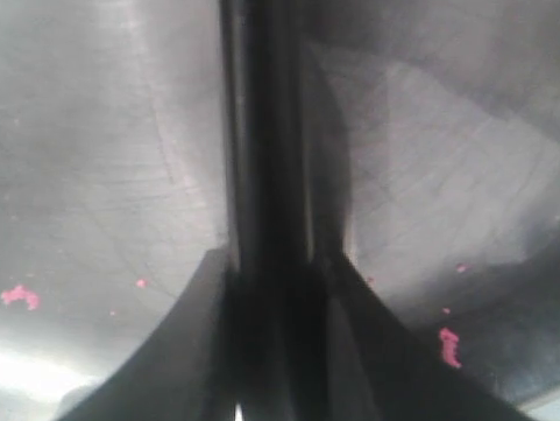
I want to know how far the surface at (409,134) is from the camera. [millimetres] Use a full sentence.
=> From where the picture was taken, the surface at (409,134) is about 103mm away.
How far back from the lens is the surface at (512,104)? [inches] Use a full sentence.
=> The surface at (512,104) has a depth from the camera of 3.9in.
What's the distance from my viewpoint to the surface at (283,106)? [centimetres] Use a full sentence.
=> Measured from the camera, the surface at (283,106) is 9.6cm away.
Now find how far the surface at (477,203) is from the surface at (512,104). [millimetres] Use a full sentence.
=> The actual distance between the surface at (512,104) and the surface at (477,203) is close to 20mm.
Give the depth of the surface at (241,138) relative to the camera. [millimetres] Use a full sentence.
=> The range from the camera to the surface at (241,138) is 97mm.
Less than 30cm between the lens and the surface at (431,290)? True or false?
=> True
